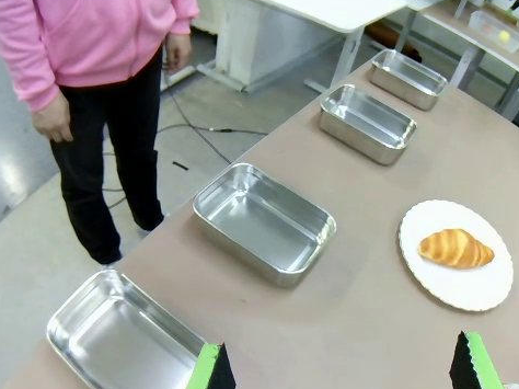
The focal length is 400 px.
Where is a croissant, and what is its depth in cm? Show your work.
Pixel: (454, 248)
Opposite edges: (456, 228), (456, 269)
Apparent size = 269 - 228 = 41 px
Actual size ≈ 6.8 cm
Distance = focal length · actual size / apparent size = 400 · 6.8 / 41 = 66.3 cm
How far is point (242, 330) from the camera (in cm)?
49.8
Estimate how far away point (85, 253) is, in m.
1.434
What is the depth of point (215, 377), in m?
0.121
